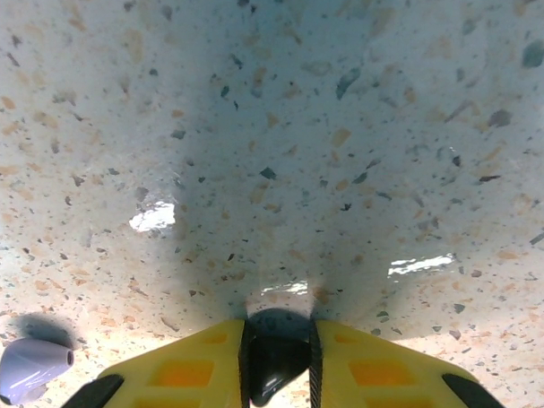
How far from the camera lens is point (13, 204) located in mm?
73

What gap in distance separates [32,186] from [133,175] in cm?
2.2

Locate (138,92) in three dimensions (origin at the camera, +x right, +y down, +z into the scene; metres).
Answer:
(-0.022, -0.019, 0.059)

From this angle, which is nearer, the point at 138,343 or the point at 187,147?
the point at 187,147

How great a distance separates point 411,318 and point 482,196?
36mm

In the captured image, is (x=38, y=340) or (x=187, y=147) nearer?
(x=187, y=147)

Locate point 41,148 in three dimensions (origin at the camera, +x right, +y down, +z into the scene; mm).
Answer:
(-43, -10, 66)

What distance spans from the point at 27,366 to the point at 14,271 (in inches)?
1.02

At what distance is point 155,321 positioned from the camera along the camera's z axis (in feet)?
0.30

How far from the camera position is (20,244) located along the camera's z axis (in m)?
0.08

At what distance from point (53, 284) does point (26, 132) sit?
0.132ft

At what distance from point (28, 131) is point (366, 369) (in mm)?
78

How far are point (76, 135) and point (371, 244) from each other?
0.201 feet

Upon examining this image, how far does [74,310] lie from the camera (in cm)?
9.1

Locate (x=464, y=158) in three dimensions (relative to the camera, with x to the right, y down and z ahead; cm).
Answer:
(3.5, -0.8, 6.3)

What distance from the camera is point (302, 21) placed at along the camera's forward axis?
5.2 cm

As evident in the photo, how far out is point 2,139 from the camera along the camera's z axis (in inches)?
2.56

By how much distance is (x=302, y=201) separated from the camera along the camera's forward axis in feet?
0.23

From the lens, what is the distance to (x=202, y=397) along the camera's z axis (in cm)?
5.6

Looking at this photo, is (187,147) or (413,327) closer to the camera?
(187,147)

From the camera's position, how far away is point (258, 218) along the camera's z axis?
7.2cm
